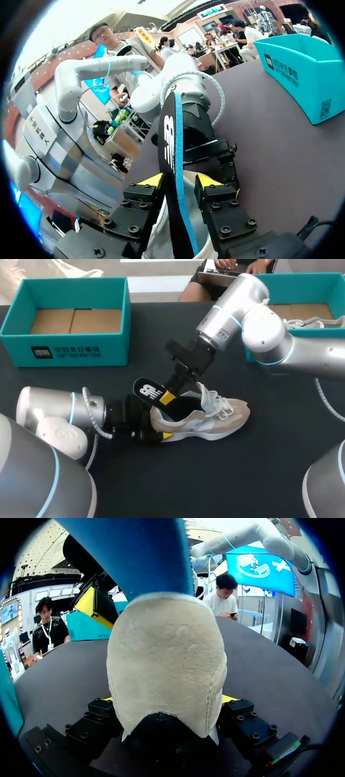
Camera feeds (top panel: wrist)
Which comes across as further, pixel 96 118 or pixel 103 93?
pixel 96 118

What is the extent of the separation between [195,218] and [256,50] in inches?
88.24

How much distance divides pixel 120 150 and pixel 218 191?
7.021ft

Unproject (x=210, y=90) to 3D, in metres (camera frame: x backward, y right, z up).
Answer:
(-0.510, 0.143, 0.205)

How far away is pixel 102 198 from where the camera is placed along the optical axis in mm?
512

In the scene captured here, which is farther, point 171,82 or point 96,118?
point 96,118

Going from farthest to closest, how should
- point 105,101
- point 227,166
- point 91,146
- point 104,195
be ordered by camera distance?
point 105,101, point 91,146, point 104,195, point 227,166

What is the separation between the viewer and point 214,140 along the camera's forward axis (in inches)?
6.37

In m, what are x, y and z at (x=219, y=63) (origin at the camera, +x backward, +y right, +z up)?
(-1.963, 0.825, 1.458)

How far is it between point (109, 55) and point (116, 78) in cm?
22.8

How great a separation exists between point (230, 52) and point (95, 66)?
2.402 meters

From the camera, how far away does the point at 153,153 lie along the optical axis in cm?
42.5

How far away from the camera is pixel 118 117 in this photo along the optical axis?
1806 millimetres

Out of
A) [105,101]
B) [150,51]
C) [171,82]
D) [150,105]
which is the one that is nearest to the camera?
[171,82]

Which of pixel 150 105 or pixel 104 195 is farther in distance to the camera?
pixel 104 195

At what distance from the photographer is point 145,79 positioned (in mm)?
437

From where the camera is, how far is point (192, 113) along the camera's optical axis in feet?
0.536

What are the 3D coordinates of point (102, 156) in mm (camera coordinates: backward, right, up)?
(-1934, -1639, -491)

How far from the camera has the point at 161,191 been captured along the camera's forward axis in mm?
95

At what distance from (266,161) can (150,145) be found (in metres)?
0.442

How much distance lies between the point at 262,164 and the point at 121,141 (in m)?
2.075

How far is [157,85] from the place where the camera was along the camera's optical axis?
267 millimetres

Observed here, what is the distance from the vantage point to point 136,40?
66.4 centimetres
